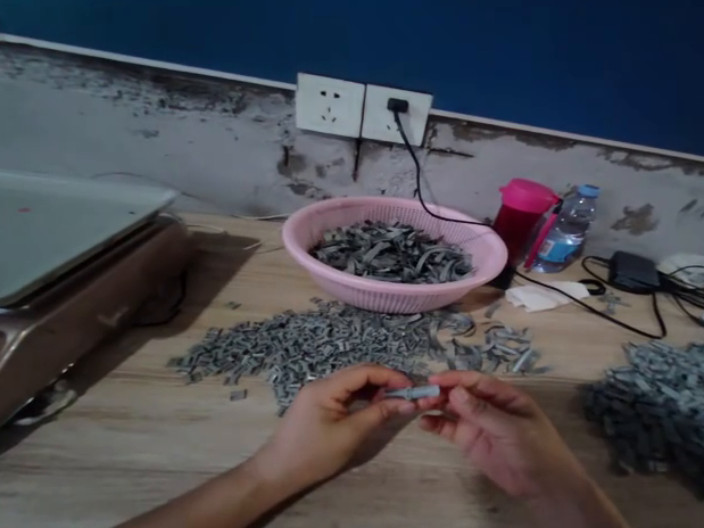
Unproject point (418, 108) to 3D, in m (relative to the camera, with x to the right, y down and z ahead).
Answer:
(0.094, -0.280, 0.482)

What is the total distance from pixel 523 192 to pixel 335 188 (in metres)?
0.299

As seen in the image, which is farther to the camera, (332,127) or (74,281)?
(332,127)

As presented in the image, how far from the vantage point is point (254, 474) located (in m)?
0.230

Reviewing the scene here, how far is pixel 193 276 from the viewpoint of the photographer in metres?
0.500

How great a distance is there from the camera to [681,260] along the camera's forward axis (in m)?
0.606

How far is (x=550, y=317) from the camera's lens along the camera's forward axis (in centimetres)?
45.3

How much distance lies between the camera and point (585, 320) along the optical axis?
1.484ft

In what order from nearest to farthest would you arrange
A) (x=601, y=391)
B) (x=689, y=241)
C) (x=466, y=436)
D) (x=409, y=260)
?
(x=466, y=436) < (x=601, y=391) < (x=409, y=260) < (x=689, y=241)

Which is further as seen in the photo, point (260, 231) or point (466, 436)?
point (260, 231)

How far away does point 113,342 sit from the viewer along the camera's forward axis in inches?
15.91

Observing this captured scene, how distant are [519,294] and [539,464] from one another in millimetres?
319

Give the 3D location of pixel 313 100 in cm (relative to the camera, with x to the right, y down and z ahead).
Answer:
(-4.4, -28.6, 49.9)

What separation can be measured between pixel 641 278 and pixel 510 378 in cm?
36.7

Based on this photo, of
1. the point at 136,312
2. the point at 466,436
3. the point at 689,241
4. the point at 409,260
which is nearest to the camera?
the point at 466,436

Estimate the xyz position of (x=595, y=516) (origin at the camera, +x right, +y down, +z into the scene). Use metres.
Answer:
(0.148, 0.206, 0.188)

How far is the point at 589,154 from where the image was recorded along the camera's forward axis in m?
0.486

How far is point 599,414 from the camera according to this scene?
12.31 inches

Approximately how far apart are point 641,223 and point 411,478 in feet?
2.131

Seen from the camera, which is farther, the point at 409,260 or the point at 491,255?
the point at 409,260

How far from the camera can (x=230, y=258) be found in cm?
54.9

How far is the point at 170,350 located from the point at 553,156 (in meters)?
0.594

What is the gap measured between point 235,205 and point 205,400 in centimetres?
43.5
